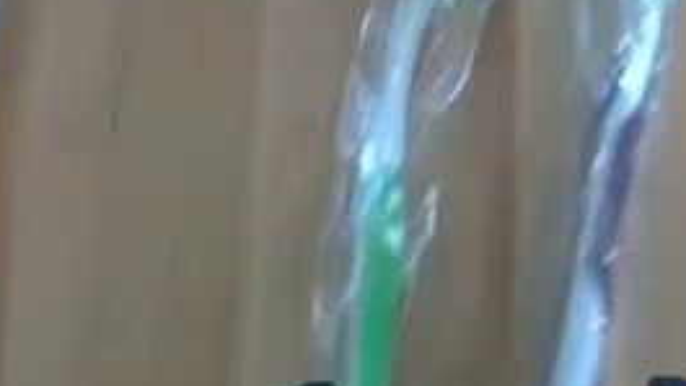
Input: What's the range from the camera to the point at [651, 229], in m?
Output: ~0.135 m
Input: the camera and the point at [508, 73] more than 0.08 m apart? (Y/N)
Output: Y
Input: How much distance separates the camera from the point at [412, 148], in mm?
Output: ~146 mm
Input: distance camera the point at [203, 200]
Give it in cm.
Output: ~15.1 cm
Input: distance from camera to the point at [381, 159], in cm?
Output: ~14.5 cm
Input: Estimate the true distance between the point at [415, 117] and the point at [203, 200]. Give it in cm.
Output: ~4.0 cm
